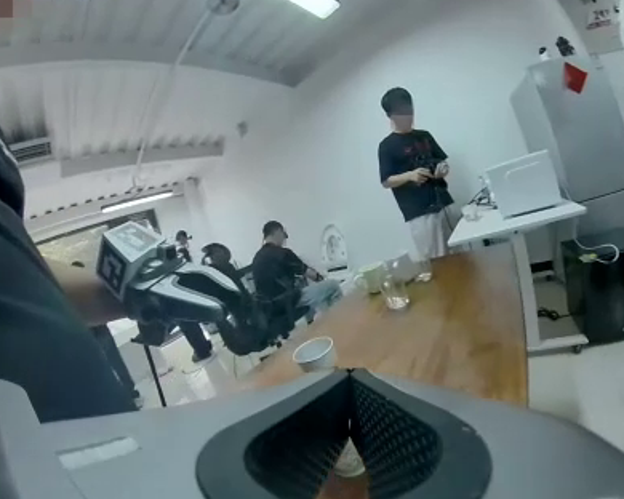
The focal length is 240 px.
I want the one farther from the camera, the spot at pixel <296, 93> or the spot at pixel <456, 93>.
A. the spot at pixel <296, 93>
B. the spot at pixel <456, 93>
A

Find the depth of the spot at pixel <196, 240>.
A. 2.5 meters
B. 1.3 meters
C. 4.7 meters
C

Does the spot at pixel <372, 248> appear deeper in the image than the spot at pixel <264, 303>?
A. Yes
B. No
A

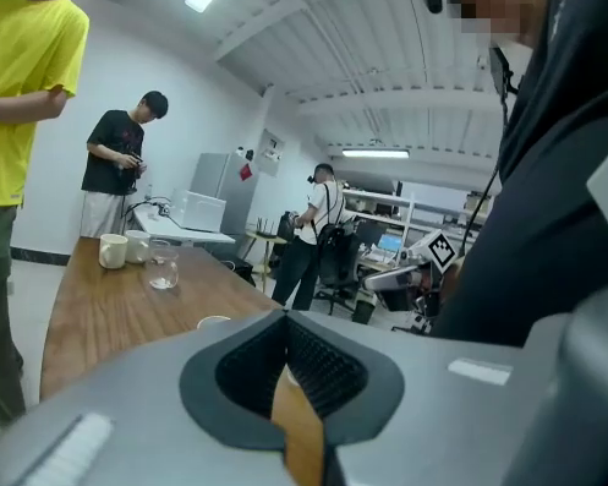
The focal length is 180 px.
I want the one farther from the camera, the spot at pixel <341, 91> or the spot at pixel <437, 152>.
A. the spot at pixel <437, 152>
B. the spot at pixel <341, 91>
A

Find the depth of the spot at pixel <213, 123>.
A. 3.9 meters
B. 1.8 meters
B

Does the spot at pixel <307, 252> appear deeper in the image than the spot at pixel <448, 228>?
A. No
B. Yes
A

